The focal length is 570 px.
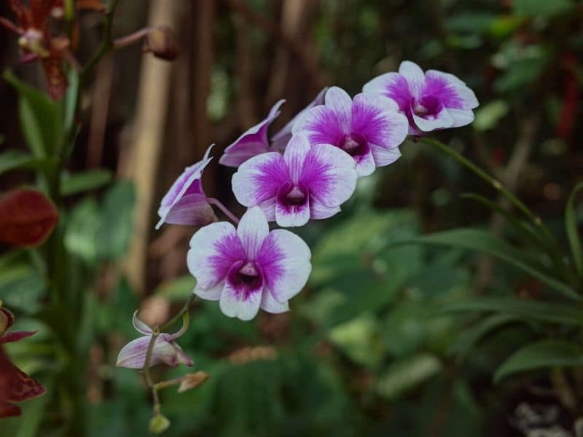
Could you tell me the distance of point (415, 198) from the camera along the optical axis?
1558mm

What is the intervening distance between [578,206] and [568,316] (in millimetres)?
885

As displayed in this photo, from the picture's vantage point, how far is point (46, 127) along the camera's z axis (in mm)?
731

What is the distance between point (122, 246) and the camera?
0.95 metres

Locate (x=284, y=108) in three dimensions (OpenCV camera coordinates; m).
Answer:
(-0.02, -0.30, 1.59)

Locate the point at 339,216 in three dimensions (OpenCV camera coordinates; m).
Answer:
(0.12, 0.00, 1.46)

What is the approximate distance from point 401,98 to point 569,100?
2.68 ft

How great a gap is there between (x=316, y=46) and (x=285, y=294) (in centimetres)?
158

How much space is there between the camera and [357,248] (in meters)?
0.99

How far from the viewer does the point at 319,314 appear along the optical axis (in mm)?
1157

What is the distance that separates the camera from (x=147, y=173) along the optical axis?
4.16ft

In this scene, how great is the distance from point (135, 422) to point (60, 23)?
3.72 feet

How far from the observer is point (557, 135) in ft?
4.19

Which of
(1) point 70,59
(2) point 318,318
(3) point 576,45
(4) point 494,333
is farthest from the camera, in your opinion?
(2) point 318,318

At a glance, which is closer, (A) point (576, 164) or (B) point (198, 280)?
(B) point (198, 280)

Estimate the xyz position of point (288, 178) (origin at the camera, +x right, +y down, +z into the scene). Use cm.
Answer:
(0, -2, 35)

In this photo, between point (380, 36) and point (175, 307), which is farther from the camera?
point (380, 36)

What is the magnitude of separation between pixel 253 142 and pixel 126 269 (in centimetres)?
95

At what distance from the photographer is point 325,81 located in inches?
68.2

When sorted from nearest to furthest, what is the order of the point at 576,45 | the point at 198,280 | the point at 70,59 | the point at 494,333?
the point at 198,280 → the point at 70,59 → the point at 494,333 → the point at 576,45

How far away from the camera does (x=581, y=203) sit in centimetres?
129

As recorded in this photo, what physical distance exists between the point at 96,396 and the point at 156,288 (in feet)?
1.01

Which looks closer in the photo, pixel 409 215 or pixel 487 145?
pixel 409 215
